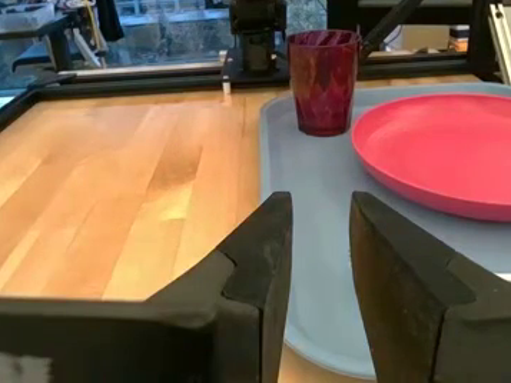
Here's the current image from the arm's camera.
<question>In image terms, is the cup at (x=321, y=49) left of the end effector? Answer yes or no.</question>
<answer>No</answer>
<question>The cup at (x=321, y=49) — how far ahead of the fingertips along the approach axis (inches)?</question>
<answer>Projected onto the approach axis, the distance from the fingertips to the cup at (x=321, y=49) comes to 16.6 inches.</answer>
